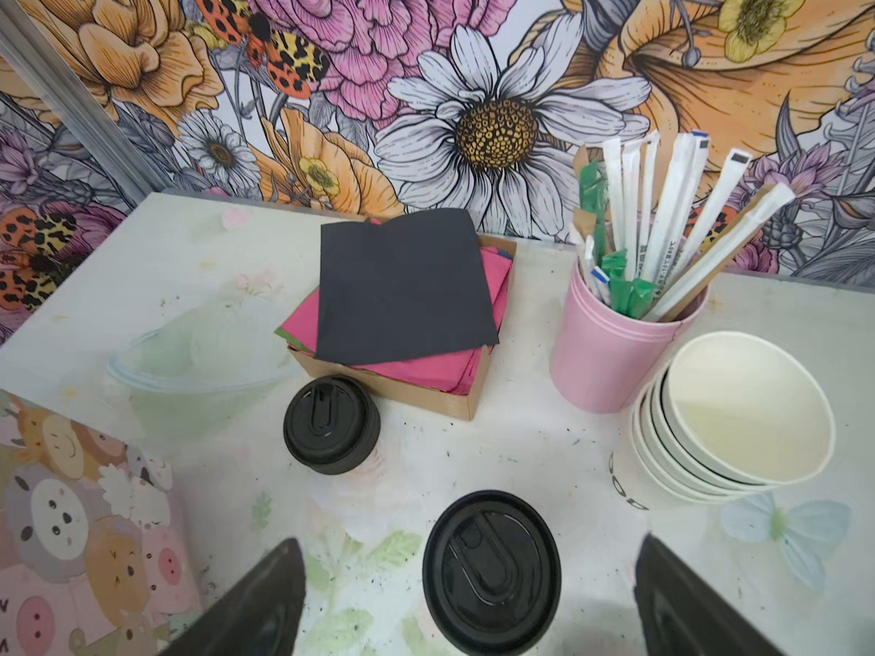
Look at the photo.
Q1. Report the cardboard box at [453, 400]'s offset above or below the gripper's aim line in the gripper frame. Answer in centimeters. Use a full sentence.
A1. The gripper's vertical error to the cardboard box at [453, 400], expressed in its own frame, is 12.2 centimeters down.

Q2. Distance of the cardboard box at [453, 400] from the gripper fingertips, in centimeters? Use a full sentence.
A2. Measured at the fingertips, my distance to the cardboard box at [453, 400] is 26.9 centimeters.

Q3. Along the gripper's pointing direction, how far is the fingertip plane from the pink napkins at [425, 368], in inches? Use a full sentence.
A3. Only counting the approach direction, the pink napkins at [425, 368] is forward of the fingertip plane by 10.7 inches.

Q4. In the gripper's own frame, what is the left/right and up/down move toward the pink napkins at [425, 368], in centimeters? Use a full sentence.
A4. The alignment correction needed for the pink napkins at [425, 368] in the gripper's own frame is 4.9 centimeters left and 10.8 centimeters down.

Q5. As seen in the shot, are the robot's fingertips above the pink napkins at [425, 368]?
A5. No.

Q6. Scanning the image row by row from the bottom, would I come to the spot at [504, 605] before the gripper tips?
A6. Yes.

